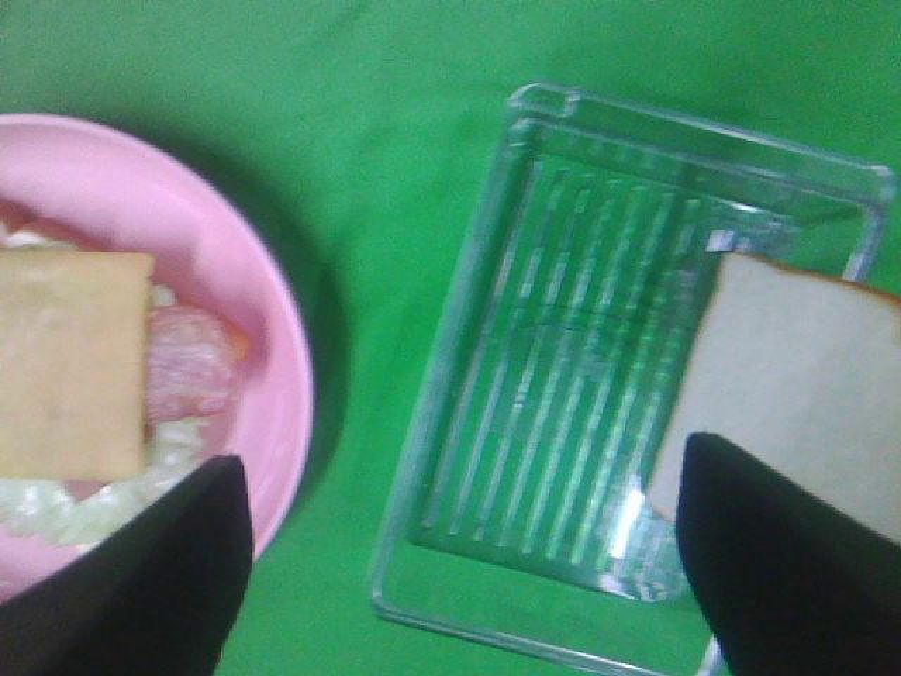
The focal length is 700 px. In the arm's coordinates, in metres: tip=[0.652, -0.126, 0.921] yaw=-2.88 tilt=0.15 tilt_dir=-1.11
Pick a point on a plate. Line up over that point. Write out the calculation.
Plate: at (86, 175)
Where the gripper would land: (454, 297)
Offset right in the picture ≈ -0.150 m
Offset up in the picture ≈ 0.048 m
Picture right, in the arm's axes = (cos(yaw), sin(yaw)) = (cos(-2.88), sin(-2.88)) = (-0.966, -0.259)
Picture up, in the arm's axes = (-sin(yaw), cos(yaw)) = (0.259, -0.966)
Move = offset right · picture right + offset up · picture up = -0.150 · (-0.966, -0.259) + 0.048 · (0.259, -0.966) = (0.157, -0.008) m
Goal = tip + move = (0.652, -0.126) + (0.157, -0.008) = (0.809, -0.134) m
Length of the move = √(0.157² + (-0.008)²) = 0.157 m
Lined up to begin with (within 0.02 m)? 0.157 ≥ 0.02, so no
